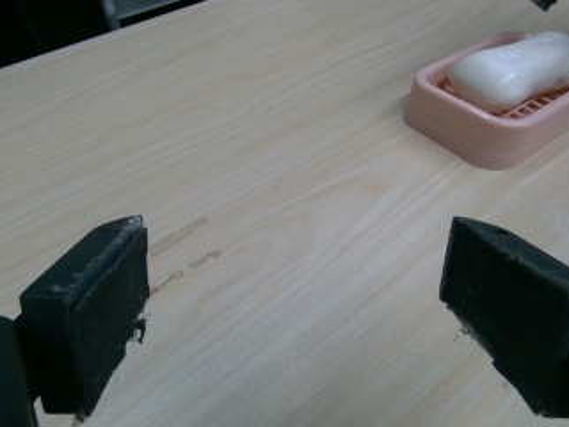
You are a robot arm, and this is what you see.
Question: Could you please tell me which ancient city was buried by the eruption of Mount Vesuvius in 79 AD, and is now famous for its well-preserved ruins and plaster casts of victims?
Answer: That city was Pompeii.

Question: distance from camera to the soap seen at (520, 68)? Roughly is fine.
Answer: About 252 mm from the camera.

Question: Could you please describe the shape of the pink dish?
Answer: It is roughly rectangular with rounded corners.

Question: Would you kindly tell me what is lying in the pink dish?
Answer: A white bar of soap

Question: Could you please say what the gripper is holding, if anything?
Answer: Nothing

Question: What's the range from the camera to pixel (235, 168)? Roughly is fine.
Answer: Depth: 268 mm.

